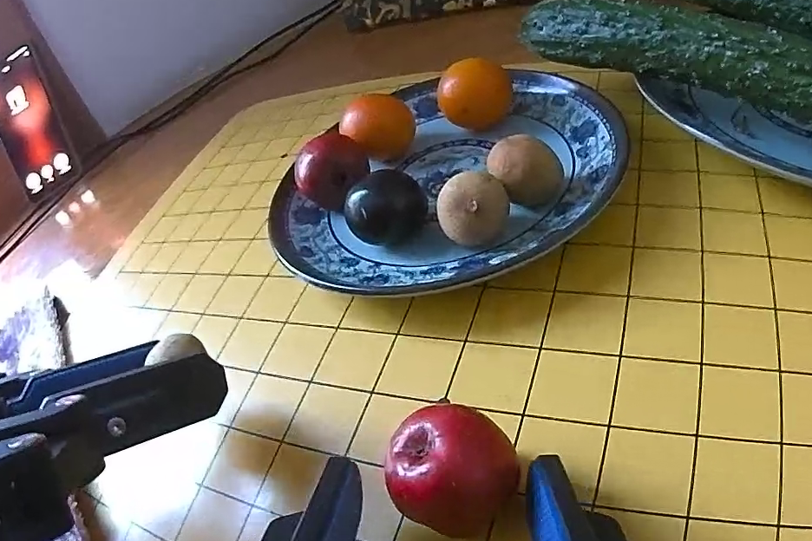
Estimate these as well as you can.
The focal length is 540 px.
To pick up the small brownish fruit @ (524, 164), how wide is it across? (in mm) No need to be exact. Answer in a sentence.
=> The span of the small brownish fruit @ (524, 164) from edge to edge is 27 mm.
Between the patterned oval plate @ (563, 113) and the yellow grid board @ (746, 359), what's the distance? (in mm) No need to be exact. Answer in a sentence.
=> The distance separating the patterned oval plate @ (563, 113) and the yellow grid board @ (746, 359) is roughly 139 mm.
